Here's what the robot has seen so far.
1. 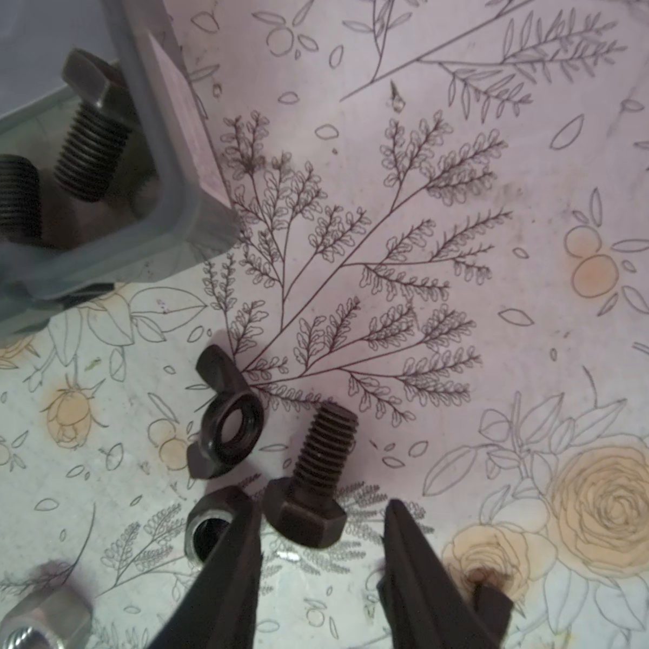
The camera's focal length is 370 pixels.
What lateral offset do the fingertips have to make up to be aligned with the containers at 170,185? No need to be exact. left by 3 cm
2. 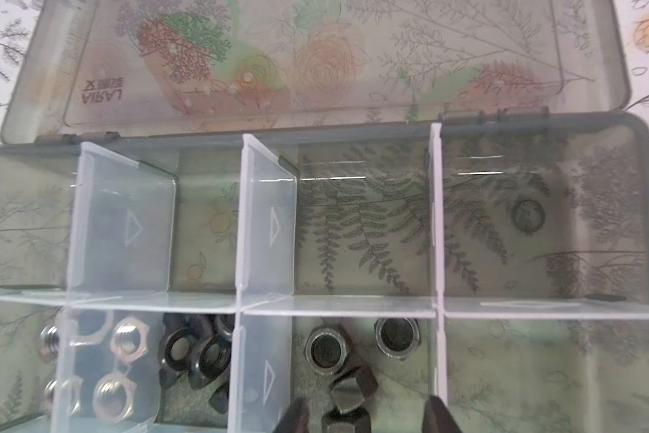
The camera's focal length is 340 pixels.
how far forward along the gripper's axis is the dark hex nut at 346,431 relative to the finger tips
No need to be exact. 3 cm
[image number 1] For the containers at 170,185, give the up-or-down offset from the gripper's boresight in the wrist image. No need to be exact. up by 8 cm
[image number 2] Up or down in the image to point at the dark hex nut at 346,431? down
